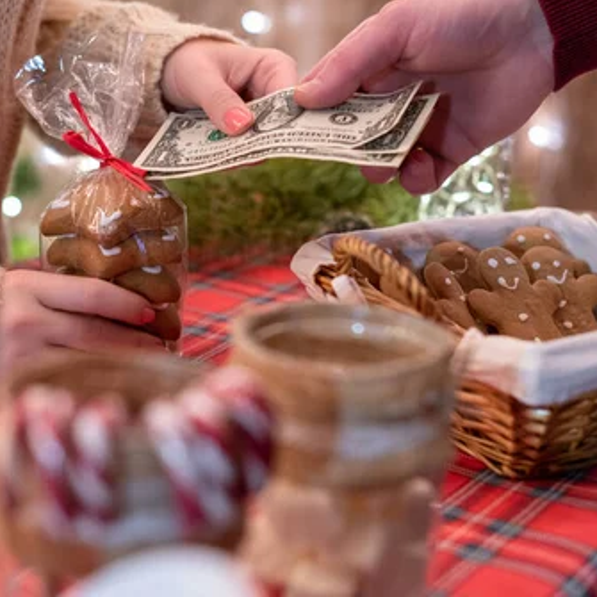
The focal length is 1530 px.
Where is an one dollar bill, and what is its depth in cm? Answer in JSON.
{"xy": [359, 155], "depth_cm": 78.6}
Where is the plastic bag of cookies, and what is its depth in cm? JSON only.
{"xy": [113, 191], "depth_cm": 82.0}
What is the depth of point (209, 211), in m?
1.104
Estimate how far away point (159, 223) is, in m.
0.822
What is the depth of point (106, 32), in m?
1.010
